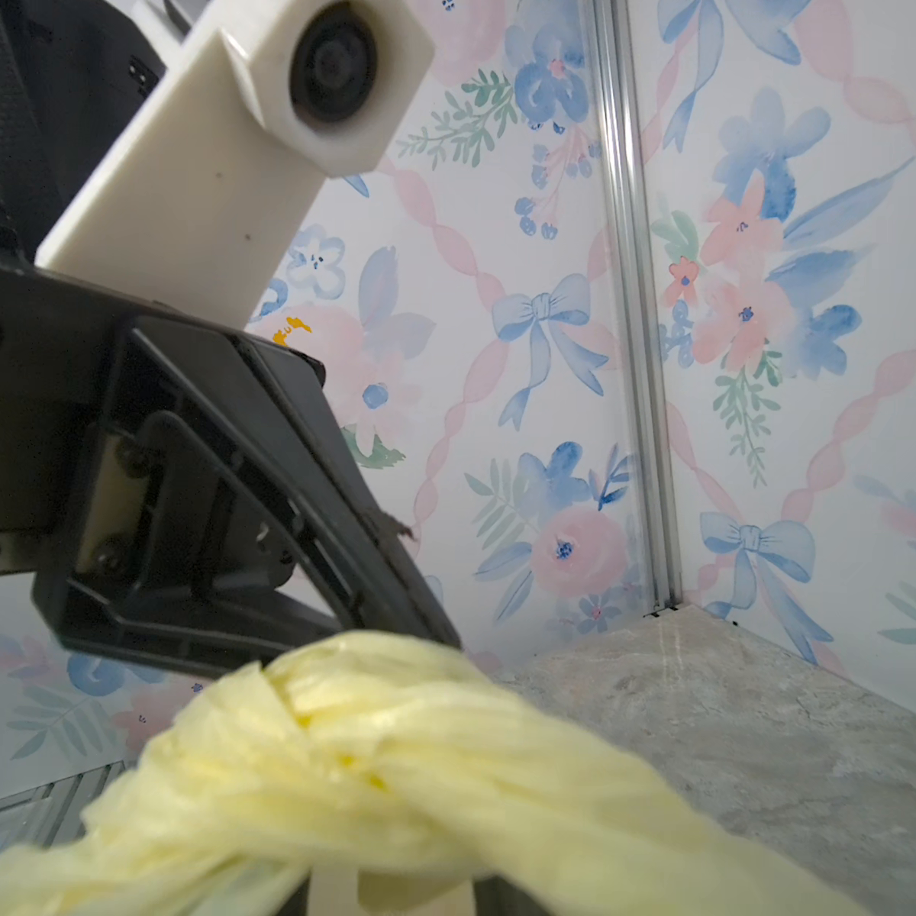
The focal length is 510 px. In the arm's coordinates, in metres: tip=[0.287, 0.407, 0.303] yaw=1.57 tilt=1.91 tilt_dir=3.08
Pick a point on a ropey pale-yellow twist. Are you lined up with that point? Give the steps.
Ropey pale-yellow twist: at (556, 818)
Where the gripper would land if lowered vertically: (403, 751)
Offset right in the picture ≈ 0.021 m
Offset up in the picture ≈ -0.028 m
Picture right, in the arm's axes = (cos(yaw), sin(yaw)) = (cos(1.57), sin(1.57)) = (0.001, 1.000)
Picture up, in the arm's axes = (-sin(yaw), cos(yaw)) = (-1.000, 0.001)
Move = offset right × picture right + offset up × picture up = 0.021 × (0.001, 1.000) + (-0.028) × (-1.000, 0.001) = (0.028, 0.021) m
New position = tip + move = (0.287, 0.407) + (0.028, 0.021) = (0.315, 0.428) m
Distance to move = √(0.028² + 0.021²) = 0.035 m
Lined up (within 0.02 m)? 0.035 ≥ 0.02, so no
